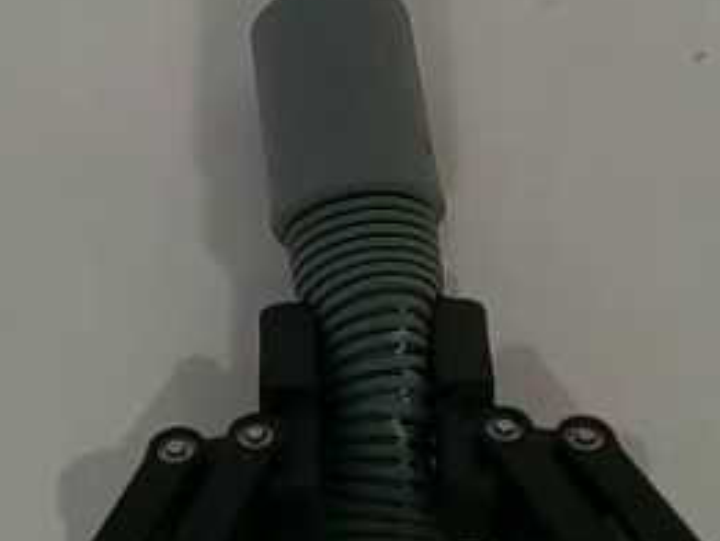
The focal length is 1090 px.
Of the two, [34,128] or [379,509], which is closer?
[379,509]

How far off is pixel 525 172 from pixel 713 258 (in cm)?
3.6

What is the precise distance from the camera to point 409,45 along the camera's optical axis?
0.186m

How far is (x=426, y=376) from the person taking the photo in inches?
6.51

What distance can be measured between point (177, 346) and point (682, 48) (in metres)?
0.107

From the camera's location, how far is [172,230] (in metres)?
0.192

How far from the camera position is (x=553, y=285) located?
7.45 inches

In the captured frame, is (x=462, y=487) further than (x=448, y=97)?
No

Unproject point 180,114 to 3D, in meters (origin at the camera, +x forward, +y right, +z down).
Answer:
(0.198, -0.033, -0.029)

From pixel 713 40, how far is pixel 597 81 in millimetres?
24

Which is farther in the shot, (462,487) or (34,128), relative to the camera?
(34,128)

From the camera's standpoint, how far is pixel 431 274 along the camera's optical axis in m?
0.172

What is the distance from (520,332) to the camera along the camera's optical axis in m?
0.187

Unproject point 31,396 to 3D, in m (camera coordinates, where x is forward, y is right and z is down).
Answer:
(0.184, -0.056, 0.021)

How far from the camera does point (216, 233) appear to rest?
19.2 cm

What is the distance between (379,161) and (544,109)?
4.1cm

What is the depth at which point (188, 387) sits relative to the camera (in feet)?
0.605

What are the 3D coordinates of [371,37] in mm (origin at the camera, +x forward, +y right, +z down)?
(182, 2, -40)

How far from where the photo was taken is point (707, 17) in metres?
0.203

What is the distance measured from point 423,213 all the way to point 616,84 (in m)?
0.051

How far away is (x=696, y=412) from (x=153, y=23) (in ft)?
0.396
